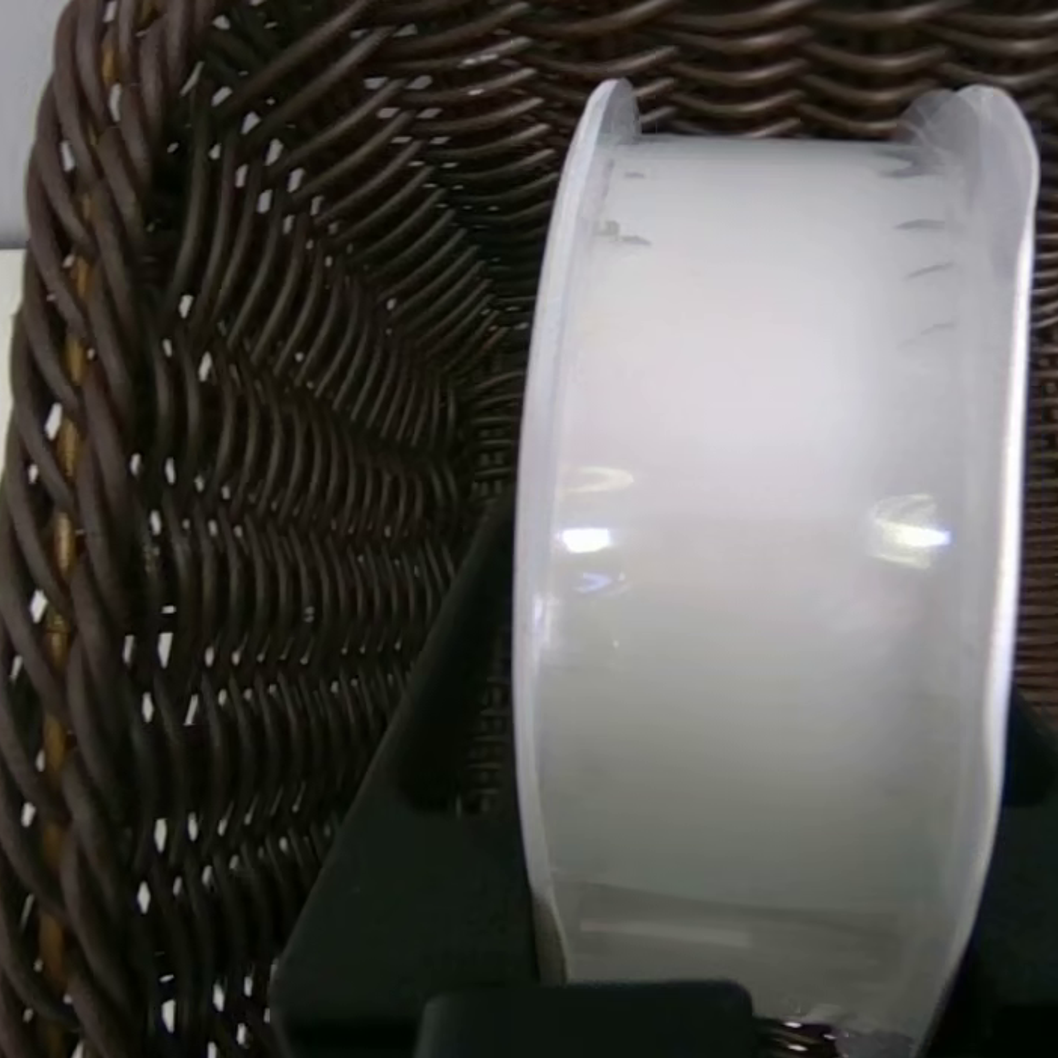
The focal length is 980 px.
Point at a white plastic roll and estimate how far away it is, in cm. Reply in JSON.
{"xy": [770, 439], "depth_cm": 7.5}
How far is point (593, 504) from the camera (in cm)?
7.4
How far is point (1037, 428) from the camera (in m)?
0.206
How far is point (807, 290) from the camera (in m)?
0.080
